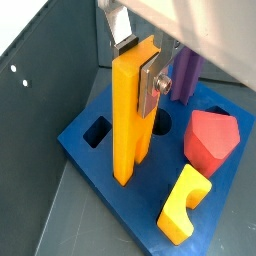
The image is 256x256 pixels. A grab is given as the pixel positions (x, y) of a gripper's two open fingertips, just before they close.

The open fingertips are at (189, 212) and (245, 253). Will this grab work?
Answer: No

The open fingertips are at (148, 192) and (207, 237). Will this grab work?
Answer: Yes

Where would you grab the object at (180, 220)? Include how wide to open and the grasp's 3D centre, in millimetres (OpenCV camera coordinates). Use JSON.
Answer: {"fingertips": [[168, 171], [198, 251]], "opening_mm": 73, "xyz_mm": [68, 70, 186]}

